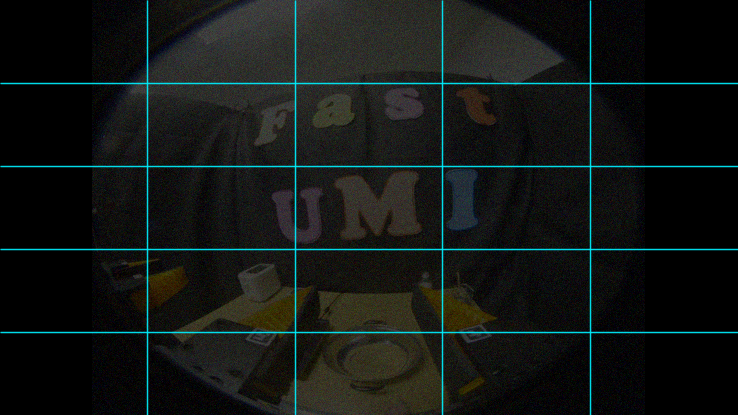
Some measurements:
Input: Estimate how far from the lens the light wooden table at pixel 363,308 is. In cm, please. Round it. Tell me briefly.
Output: Estimated at 70 cm.
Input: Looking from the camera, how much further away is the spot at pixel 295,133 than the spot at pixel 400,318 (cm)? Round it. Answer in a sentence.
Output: The spot at pixel 295,133 is farther by 24 cm.
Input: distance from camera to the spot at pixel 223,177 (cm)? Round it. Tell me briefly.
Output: Around 80 cm.
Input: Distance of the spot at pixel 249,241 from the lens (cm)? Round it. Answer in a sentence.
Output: The depth is 83 cm.
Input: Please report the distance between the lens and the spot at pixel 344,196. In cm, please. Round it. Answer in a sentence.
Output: The camera is 86 cm from the spot at pixel 344,196.
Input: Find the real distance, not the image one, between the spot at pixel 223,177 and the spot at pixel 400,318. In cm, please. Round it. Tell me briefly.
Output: Approximately 121 cm.
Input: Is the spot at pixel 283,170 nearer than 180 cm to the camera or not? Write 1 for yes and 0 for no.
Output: 1
